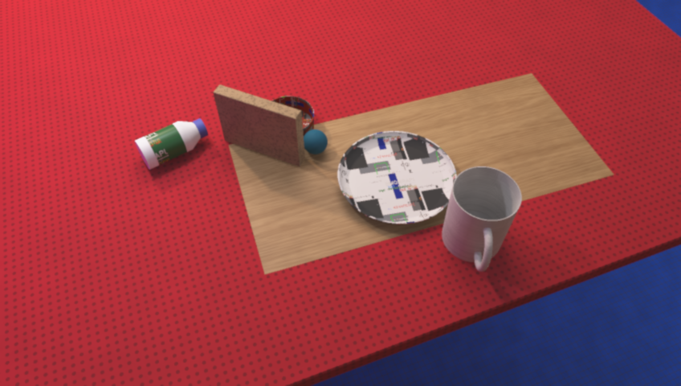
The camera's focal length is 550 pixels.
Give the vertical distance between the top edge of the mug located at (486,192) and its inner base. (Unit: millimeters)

98

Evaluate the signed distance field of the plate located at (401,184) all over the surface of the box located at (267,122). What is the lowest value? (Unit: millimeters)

60

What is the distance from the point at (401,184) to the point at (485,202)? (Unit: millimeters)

131

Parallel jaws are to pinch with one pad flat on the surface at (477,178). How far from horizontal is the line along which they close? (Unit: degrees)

1

